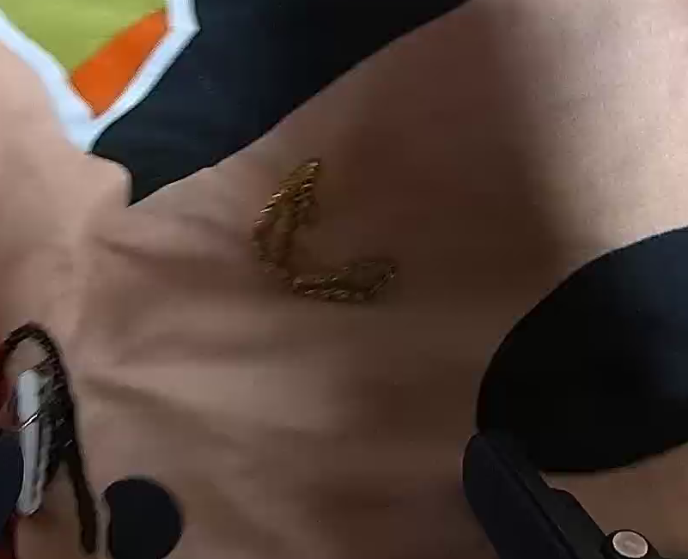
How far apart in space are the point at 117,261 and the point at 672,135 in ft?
0.595

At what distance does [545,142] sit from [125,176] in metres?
0.142

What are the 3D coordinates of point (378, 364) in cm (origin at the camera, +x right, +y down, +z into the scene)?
(1.0, 2.3, 14.5)

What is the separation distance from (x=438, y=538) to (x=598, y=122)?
11.1 centimetres

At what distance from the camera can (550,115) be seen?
0.422ft

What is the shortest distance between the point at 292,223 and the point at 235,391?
0.055 m

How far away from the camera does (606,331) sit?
13.0 centimetres

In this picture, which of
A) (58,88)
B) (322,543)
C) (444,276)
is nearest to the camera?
(322,543)

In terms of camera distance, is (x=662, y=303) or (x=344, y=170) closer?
(x=662, y=303)

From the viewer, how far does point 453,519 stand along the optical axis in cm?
11.7

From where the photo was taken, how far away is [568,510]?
8.2 cm

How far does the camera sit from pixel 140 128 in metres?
0.169

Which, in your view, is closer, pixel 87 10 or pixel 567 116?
pixel 567 116

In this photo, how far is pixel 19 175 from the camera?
195mm

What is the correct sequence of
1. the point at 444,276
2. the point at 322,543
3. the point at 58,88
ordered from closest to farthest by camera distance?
the point at 322,543, the point at 444,276, the point at 58,88

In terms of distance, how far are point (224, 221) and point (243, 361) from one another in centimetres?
4.9

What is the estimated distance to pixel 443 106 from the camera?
0.141 meters

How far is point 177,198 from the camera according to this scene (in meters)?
0.174

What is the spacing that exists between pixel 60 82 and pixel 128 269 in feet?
0.260

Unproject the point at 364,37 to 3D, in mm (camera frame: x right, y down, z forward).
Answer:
(8, -70, 143)

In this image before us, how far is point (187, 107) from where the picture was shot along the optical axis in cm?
16.2

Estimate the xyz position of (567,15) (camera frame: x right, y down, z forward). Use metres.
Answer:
(0.063, -0.069, 0.121)
